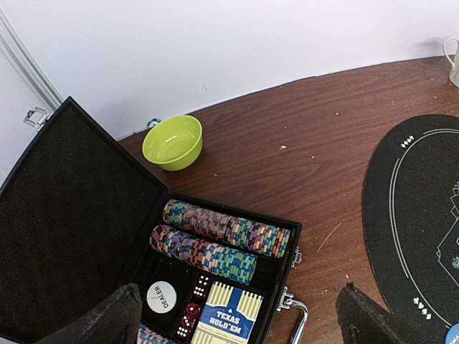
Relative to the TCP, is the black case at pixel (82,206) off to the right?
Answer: no
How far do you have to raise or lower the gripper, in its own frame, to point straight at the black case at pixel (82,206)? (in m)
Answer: down by 0.056 m
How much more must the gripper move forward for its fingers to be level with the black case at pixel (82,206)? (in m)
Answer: about 0.159 m
